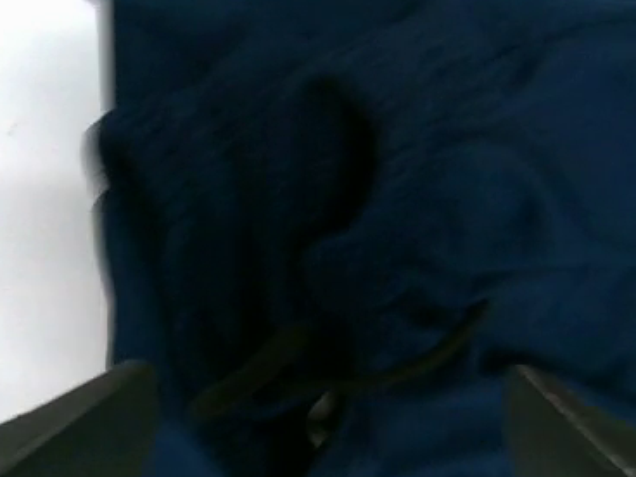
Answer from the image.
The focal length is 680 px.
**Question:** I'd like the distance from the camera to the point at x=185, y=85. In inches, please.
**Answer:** 9.4 in.

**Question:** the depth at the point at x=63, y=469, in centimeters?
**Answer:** 10.5 cm.

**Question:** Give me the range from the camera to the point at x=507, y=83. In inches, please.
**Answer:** 9.5 in.

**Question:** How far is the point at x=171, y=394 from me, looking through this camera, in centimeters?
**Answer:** 26.4 cm.

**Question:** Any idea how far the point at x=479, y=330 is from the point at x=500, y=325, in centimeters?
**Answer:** 0.9 cm.

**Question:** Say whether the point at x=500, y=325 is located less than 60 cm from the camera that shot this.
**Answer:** Yes.

